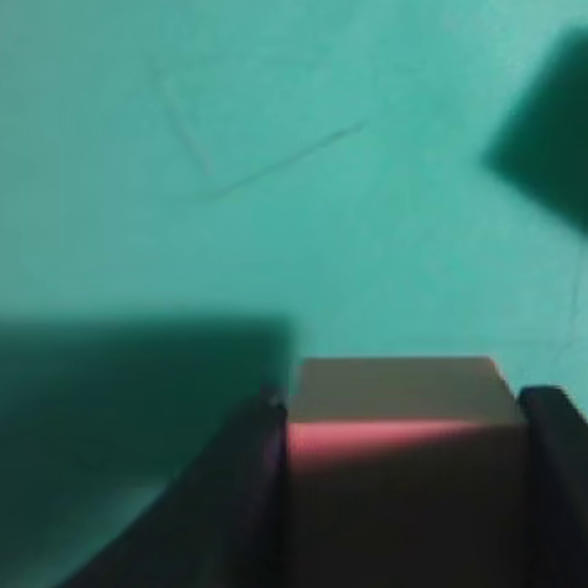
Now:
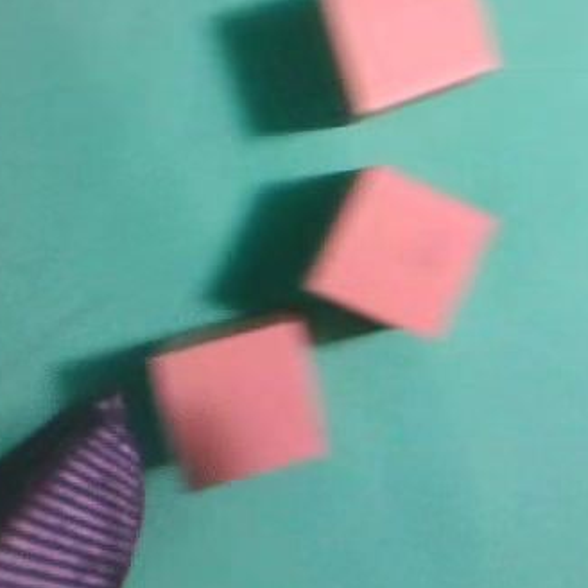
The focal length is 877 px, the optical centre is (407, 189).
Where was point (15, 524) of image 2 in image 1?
on the gripper
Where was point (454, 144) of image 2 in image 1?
out of view
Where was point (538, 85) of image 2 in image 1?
out of view
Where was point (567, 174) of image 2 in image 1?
out of view
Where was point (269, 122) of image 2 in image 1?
out of view
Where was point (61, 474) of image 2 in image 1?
on the gripper
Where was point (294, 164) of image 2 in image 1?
out of view
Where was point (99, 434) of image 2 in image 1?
on the gripper
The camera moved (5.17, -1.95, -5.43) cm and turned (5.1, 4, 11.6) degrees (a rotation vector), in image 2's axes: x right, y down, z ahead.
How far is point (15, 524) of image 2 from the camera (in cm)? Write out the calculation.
Same point in image 1: it moves with the camera, so can't triangulate
Estimated depth ≈ 8.3 cm
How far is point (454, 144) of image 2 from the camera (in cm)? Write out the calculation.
Same point in image 1: out of view, so can't triangulate
Estimated depth ≈ 22.9 cm
